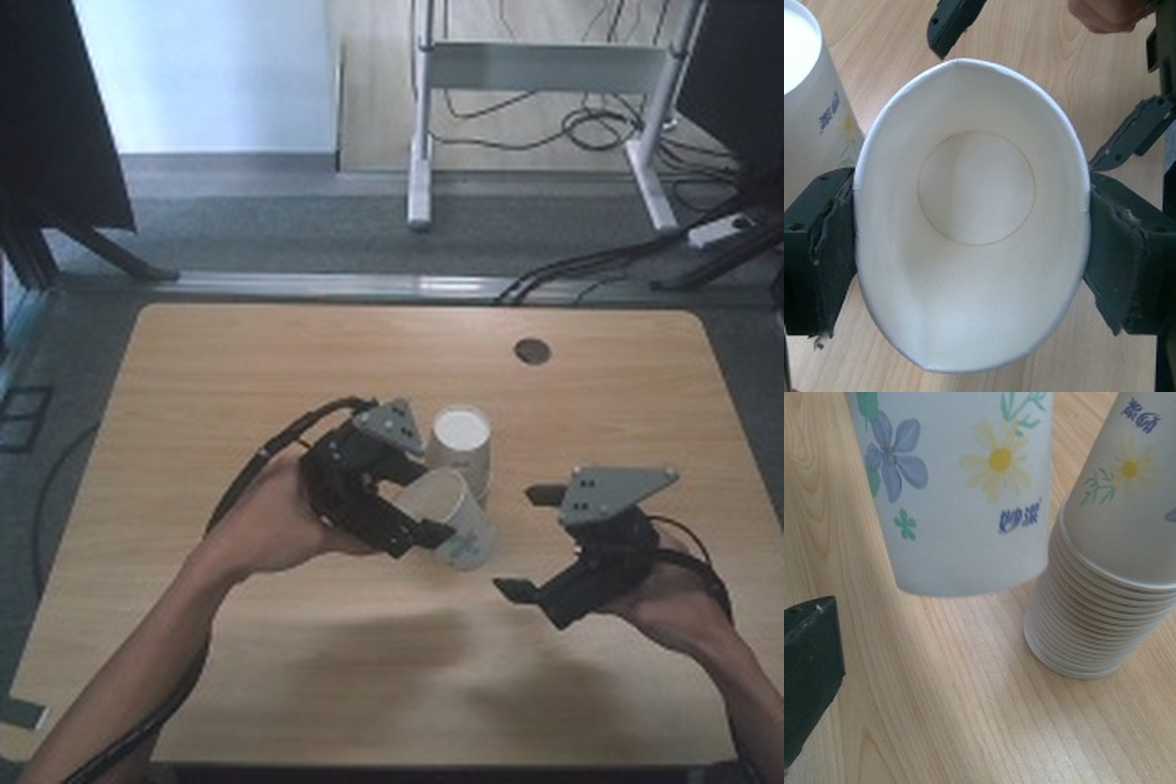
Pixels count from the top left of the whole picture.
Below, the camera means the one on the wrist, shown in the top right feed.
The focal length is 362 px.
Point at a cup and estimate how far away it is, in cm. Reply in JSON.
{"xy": [974, 178], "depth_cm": 11.5}
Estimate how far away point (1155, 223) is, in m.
0.07
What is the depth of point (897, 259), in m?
0.11
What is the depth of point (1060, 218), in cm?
10.1
